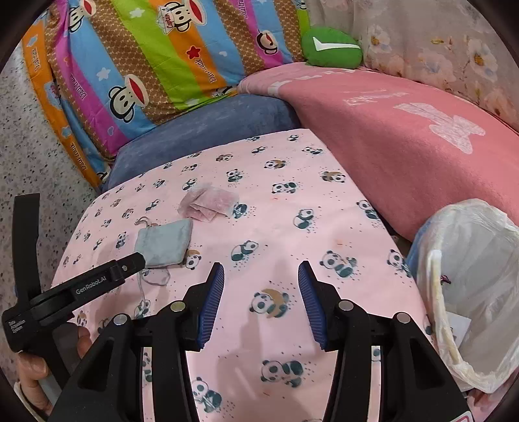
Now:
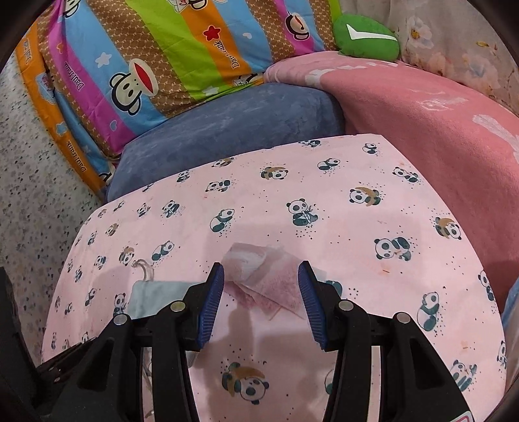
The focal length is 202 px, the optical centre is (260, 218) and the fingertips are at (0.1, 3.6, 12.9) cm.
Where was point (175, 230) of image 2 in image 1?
[161, 193]
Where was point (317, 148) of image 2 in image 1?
[256, 141]
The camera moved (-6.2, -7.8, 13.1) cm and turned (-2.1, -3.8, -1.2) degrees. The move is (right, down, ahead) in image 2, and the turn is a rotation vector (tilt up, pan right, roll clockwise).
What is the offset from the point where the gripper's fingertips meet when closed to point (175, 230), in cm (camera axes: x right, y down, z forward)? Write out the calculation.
In image 1: (161, 193)
Lens distortion: too large to triangulate
Depth by eye ≈ 22.8 cm
Right of the camera ≈ -10.4 cm
Down from the camera ≈ 1.5 cm
From the fingertips = (right, down, depth) − fingertips = (-10.4, 1.5, 22.8) − (0.1, 3.6, 12.9) = (-10.5, -2.1, 9.9) cm
Is that point where the fingertips would close? no
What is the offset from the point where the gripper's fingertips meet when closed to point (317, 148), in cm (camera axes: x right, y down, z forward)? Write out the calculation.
In image 1: (256, 141)
Lens distortion: too large to triangulate
Depth by eye ≈ 27.4 cm
Right of the camera ≈ 8.3 cm
Down from the camera ≈ -10.3 cm
From the fingertips = (right, down, depth) − fingertips = (8.3, -10.3, 27.4) − (0.1, 3.6, 12.9) = (8.2, -13.9, 14.5) cm
Is that point where the fingertips would close? no
